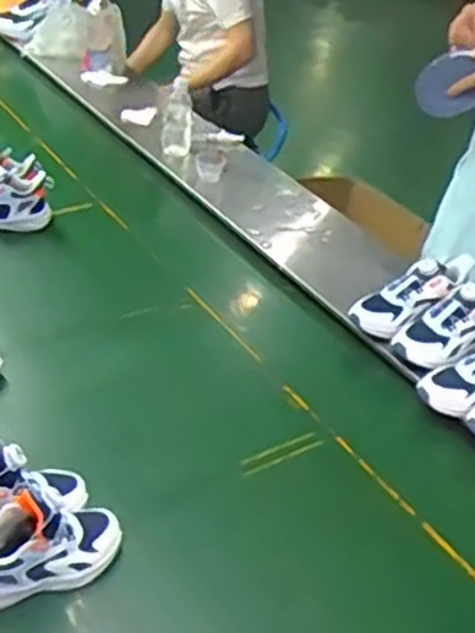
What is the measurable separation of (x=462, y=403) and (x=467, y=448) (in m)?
0.07

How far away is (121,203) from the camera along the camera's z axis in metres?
1.65

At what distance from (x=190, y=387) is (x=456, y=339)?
1.371 ft

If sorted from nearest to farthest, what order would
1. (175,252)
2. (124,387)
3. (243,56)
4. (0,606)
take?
(0,606) → (124,387) → (175,252) → (243,56)

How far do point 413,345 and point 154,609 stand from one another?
1.936 ft

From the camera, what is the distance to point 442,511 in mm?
1128

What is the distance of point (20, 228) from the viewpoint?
4.837 feet

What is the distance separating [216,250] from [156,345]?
0.45m

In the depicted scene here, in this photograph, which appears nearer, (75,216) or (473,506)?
(473,506)

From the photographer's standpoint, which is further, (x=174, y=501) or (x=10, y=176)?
(x=10, y=176)

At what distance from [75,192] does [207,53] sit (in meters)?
0.89

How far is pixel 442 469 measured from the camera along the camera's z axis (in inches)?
45.80

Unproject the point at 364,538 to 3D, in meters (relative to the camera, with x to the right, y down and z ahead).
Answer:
(0.155, 0.273, 0.993)

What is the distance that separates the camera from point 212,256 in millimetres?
1686

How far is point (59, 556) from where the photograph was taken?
87.3 centimetres

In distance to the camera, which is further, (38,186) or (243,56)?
(243,56)

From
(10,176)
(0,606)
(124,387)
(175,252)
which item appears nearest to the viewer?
(0,606)

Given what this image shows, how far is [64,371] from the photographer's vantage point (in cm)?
119.1

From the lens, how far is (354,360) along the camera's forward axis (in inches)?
51.91

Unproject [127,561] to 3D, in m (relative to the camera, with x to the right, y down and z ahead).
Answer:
(-0.131, 0.293, 0.945)

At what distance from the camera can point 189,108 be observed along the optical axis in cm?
171.0

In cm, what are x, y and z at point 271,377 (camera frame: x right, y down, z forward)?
(5.2, 9.7, 127.7)

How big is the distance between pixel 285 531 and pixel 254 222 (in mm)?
868
